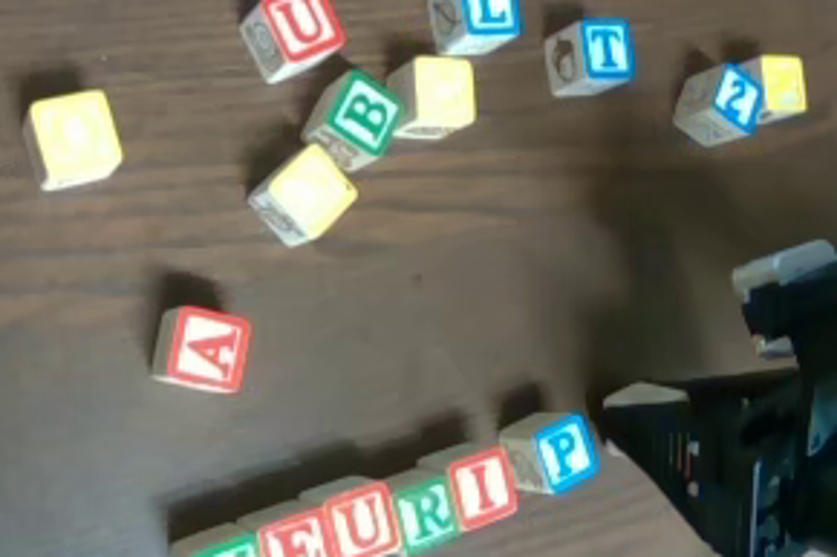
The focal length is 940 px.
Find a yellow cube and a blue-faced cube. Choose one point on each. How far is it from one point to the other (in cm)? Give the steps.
Yellow cube: at (70, 137), depth ≈ 36.4 cm
Blue-faced cube: at (474, 15), depth ≈ 43.6 cm
Offset across the image ≈ 18.3 cm
Depth offset = 43.6 − 36.4 = 7.2 cm
Total distance = √(offset across the image² + depth offset²) = √(18.3² + 7.2²) = 19.7 cm
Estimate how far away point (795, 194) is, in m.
0.547
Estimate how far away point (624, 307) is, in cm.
49.4
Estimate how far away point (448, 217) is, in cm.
45.8
